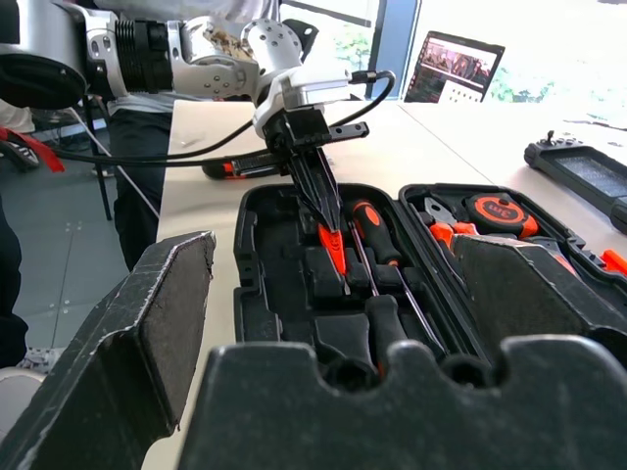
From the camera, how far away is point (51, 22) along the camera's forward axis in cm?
27.9

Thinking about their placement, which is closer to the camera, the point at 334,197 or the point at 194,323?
the point at 194,323

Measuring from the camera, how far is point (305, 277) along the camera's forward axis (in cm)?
29.3

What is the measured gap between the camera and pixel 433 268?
29.1 cm

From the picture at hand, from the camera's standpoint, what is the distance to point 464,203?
39.3 centimetres

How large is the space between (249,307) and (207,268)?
16.3cm

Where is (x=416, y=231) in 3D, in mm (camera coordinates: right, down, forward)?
(92, -2, 329)

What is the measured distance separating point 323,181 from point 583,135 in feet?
1.870

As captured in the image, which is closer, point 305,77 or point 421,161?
point 305,77

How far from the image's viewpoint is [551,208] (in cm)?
43.2

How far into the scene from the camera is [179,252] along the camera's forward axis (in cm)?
7.7

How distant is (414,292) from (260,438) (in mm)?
255

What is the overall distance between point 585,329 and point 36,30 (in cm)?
35.3

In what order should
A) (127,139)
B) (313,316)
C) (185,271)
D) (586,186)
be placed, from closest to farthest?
(185,271), (313,316), (586,186), (127,139)

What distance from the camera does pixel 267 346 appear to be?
2.06 inches

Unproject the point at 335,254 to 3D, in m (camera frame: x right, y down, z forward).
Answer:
(0.021, 0.016, 0.302)

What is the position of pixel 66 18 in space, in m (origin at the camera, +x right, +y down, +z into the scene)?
(-0.184, -0.163, 0.290)

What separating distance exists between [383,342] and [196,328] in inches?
7.05

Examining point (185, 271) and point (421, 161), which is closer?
point (185, 271)

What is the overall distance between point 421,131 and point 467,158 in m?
0.100

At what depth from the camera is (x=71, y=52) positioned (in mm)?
289

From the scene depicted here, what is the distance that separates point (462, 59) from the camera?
954mm

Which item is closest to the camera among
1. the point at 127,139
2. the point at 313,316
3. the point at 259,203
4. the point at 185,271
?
the point at 185,271
